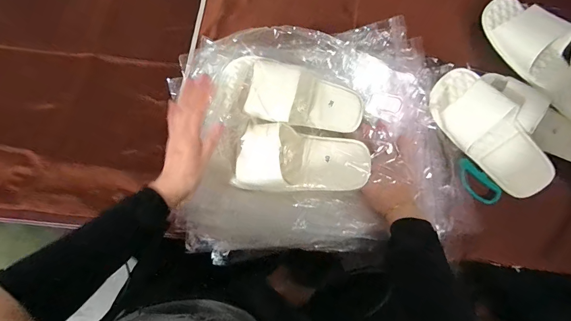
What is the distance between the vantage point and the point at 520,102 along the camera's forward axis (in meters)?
0.520

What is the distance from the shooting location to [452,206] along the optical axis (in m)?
0.510

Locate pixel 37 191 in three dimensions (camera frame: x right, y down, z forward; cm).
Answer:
(-41.2, 5.2, 53.2)

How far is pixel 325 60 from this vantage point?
1.781 feet

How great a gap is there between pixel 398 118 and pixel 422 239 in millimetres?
206

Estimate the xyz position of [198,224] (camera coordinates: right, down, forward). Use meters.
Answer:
(-0.139, 0.103, 0.513)

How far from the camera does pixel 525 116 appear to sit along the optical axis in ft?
1.674

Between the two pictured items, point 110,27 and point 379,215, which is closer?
point 379,215

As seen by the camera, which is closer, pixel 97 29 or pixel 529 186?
pixel 529 186

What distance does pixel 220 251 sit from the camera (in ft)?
1.677

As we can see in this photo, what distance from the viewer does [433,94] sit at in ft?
1.809

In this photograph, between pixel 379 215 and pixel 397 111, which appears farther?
pixel 397 111

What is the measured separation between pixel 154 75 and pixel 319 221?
384mm

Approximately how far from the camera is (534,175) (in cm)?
50.4

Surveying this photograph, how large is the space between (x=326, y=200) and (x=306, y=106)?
0.158 meters

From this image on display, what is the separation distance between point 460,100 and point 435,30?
0.570 ft

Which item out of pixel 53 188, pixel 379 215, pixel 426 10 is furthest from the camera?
pixel 426 10

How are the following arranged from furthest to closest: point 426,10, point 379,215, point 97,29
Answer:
point 97,29
point 426,10
point 379,215

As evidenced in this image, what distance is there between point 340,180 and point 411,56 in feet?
0.839

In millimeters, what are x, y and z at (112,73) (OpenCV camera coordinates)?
(-312, -158, 577)

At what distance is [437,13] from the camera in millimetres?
612

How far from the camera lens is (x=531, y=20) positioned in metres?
0.574

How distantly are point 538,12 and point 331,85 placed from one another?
0.402 meters
